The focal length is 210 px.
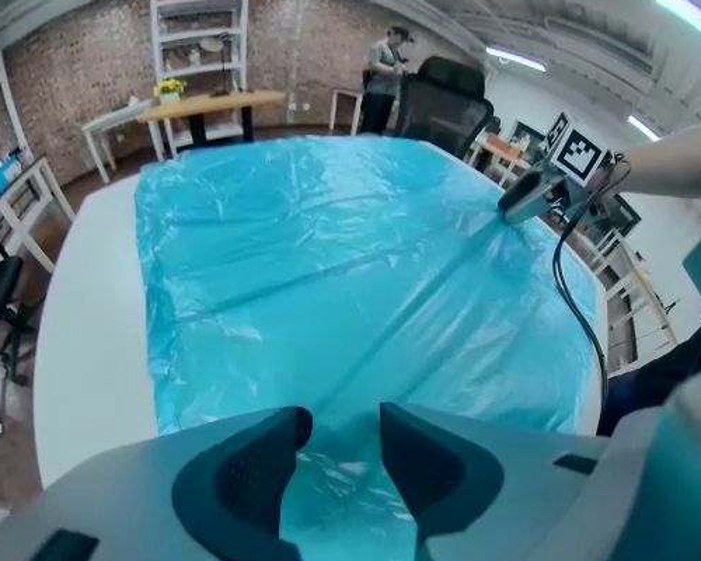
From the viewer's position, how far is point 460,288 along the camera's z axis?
19.2 centimetres

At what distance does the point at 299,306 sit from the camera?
0.147 metres

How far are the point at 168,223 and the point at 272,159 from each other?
185 millimetres

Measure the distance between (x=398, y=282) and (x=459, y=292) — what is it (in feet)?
0.205

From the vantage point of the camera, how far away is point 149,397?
8.2cm

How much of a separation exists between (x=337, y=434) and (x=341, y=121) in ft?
15.123

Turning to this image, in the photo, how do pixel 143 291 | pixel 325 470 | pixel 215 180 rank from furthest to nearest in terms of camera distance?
1. pixel 215 180
2. pixel 143 291
3. pixel 325 470

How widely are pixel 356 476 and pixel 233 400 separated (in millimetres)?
82

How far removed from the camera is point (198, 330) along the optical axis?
0.118 m

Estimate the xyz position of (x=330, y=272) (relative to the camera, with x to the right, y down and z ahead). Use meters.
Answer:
(-0.016, -0.006, 0.170)

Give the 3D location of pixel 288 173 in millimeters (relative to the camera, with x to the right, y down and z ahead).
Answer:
(-82, -147, 267)

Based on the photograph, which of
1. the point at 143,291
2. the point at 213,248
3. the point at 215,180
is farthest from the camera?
the point at 215,180

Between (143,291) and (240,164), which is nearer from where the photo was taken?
(143,291)

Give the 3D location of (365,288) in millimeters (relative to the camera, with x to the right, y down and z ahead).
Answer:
(12, 6, 166)

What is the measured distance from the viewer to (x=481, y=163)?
1569 mm

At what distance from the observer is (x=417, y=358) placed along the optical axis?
0.139m

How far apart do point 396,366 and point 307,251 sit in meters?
0.117

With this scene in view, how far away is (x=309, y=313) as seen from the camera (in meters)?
0.145

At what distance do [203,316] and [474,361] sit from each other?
0.202 metres

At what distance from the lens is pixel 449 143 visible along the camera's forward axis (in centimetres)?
105.1

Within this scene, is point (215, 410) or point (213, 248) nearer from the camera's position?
point (215, 410)

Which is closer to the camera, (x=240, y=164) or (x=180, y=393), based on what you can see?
(x=180, y=393)

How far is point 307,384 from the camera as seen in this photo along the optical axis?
11.5cm
